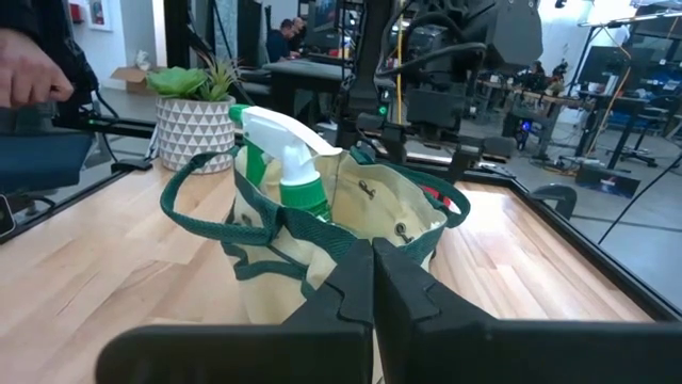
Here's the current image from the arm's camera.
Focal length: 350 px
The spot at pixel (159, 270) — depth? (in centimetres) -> I'd say 35.6cm.
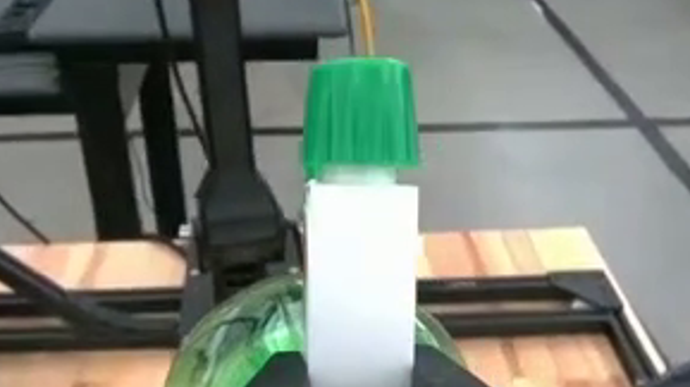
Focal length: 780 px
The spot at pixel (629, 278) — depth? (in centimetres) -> I'd say 227.5cm.
